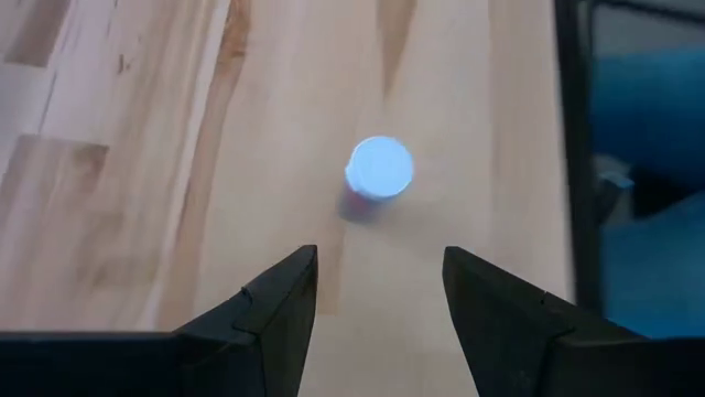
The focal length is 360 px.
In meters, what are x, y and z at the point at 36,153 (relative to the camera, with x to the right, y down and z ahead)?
(-0.167, -0.025, 0.186)

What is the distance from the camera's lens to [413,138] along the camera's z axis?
22.6cm

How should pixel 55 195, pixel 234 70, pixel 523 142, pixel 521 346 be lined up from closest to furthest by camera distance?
pixel 521 346 < pixel 55 195 < pixel 234 70 < pixel 523 142

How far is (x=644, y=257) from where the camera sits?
23.3 centimetres

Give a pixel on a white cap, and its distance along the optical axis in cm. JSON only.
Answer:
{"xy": [379, 174], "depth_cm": 14.5}

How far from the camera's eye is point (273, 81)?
8.63 inches

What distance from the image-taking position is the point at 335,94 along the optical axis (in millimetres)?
224

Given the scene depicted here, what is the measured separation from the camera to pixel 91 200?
185 millimetres

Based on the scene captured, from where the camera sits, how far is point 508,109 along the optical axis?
24.4cm

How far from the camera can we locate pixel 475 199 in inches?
8.79

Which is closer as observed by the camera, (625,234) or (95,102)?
(95,102)

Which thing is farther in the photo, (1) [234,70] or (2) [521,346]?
(1) [234,70]

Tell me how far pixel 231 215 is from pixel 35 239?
94 mm

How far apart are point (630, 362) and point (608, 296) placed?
0.723ft

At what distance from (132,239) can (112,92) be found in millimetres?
86

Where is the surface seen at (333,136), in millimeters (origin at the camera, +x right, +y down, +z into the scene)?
(-13, -40, 217)

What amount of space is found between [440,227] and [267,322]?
167 millimetres

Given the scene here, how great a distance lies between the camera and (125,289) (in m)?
0.18
